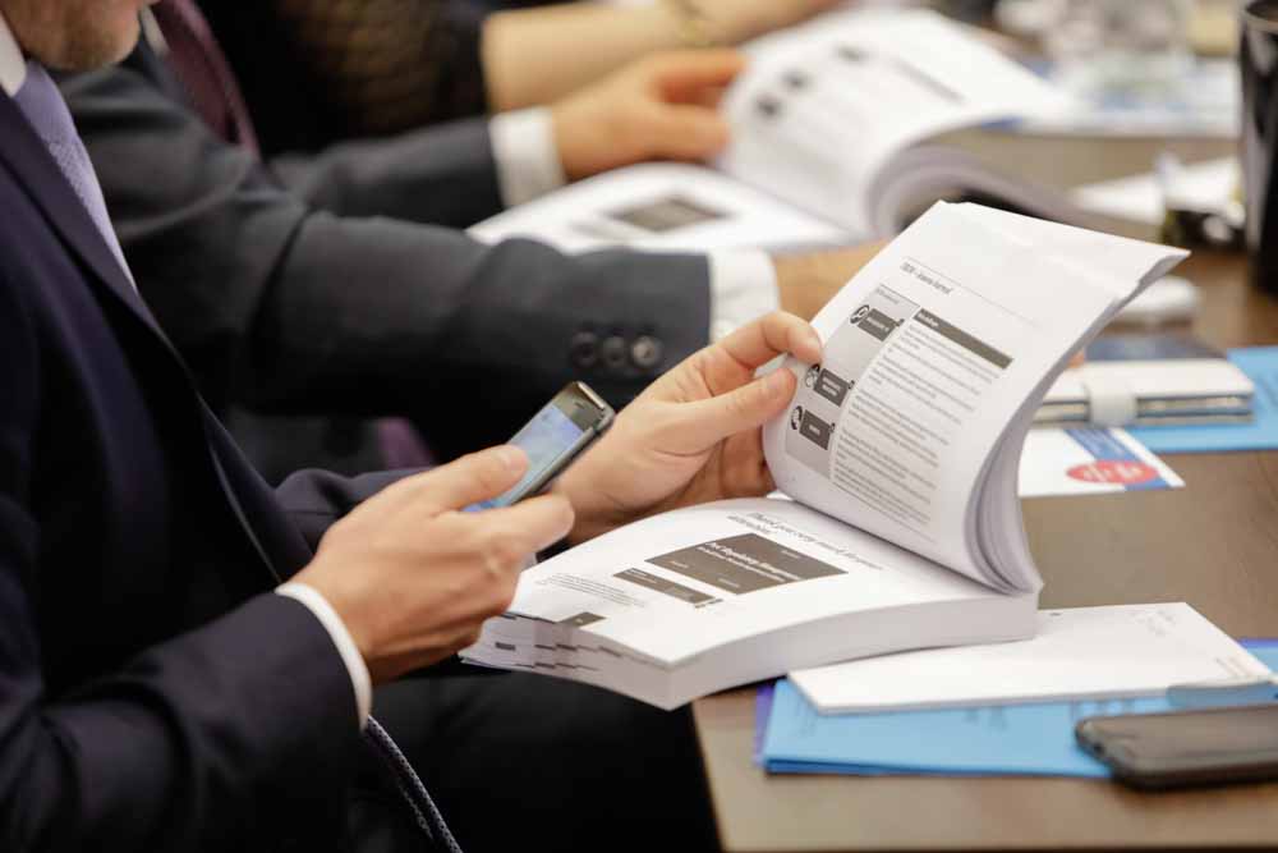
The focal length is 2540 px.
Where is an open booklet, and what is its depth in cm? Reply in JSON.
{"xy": [851, 478], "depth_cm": 142.3}
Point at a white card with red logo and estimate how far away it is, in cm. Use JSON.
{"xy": [1090, 464], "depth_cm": 162.1}
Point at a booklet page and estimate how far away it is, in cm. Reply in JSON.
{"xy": [735, 579], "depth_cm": 138.1}
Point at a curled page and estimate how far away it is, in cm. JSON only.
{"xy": [941, 380], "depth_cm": 136.9}
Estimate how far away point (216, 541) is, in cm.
141.9
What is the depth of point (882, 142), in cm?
219.3
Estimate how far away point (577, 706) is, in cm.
167.6
